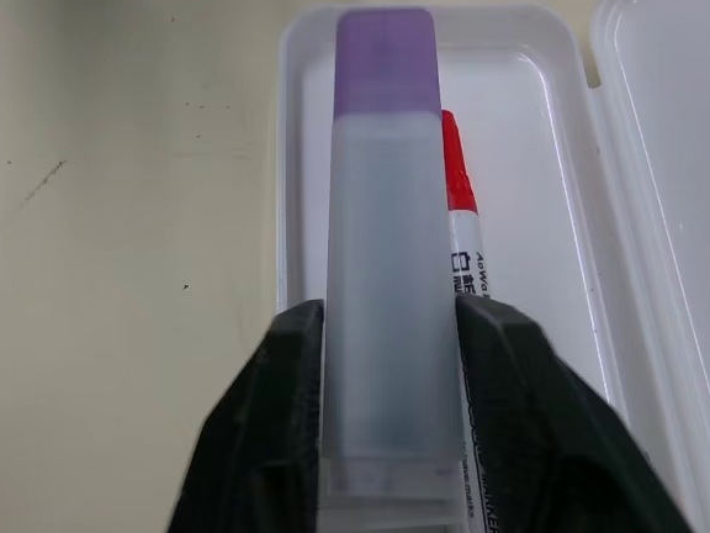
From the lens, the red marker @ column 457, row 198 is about 0.13 m away.
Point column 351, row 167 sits 0.10 m from the camera.
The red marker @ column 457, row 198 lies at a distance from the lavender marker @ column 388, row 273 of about 0.04 m.
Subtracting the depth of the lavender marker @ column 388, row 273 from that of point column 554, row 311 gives 0.04 m.
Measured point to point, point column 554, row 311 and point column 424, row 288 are 0.06 m apart.
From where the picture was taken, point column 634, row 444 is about 0.06 m away.
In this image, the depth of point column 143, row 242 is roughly 0.13 m.
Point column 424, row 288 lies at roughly 0.09 m from the camera.
